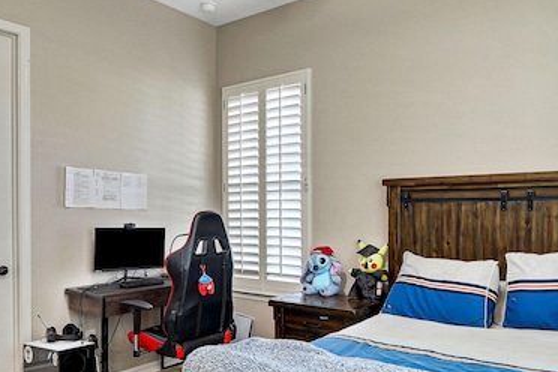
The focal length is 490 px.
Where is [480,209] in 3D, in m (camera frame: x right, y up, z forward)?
(1.19, -0.14, 2.76)

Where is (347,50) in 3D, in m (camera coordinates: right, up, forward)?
(0.50, 0.96, 3.53)

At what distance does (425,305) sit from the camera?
2.41 metres

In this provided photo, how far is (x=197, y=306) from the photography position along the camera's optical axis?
2.81m

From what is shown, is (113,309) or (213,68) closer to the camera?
(113,309)

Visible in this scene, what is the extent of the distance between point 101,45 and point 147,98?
0.48 m

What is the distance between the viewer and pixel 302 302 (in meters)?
3.01

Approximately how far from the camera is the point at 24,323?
10.3 ft

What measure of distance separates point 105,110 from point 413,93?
216 centimetres

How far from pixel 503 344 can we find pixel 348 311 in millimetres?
1023

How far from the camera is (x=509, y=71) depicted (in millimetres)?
2799

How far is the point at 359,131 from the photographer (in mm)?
3436

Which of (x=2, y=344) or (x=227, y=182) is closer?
(x=2, y=344)

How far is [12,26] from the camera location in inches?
126

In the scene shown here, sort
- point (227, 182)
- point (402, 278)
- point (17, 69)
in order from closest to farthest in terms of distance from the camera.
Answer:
point (402, 278) < point (17, 69) < point (227, 182)

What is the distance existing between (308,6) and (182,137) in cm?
144

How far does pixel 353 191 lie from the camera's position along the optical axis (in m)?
3.43

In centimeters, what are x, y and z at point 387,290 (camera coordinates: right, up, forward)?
(70, -67, 304)

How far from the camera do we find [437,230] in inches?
115

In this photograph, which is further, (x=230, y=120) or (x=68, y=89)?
(x=230, y=120)

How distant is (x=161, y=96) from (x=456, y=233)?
251cm

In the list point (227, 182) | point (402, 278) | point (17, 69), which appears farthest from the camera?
point (227, 182)

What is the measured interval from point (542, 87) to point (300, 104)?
169 centimetres
